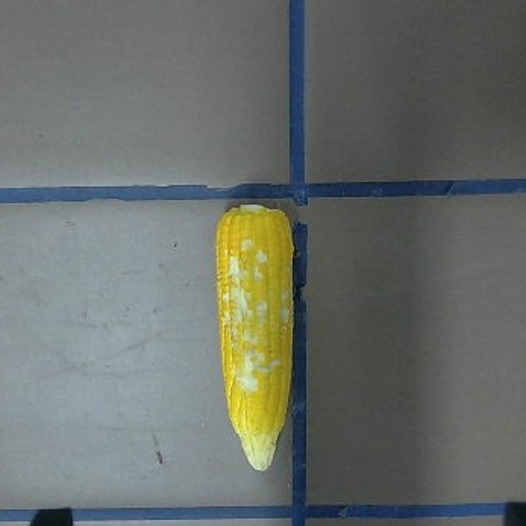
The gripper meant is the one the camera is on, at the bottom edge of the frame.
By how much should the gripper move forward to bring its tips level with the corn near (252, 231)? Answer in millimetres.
Roughly 280 millimetres ahead of the tips.
